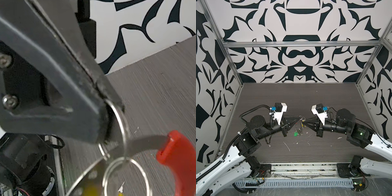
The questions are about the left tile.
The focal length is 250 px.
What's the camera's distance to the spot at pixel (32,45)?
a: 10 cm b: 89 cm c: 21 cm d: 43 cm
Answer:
a
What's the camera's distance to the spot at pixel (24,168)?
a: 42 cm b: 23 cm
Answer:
a
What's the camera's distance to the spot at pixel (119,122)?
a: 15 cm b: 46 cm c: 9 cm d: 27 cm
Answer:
c
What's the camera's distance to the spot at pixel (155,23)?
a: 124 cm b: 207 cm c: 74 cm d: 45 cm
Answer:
c
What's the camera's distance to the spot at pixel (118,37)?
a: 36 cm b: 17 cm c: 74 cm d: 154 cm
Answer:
c
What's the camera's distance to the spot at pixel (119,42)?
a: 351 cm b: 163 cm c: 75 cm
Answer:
c
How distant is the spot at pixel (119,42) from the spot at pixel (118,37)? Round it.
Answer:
2 cm
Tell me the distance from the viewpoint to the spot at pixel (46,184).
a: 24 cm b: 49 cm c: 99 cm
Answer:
b
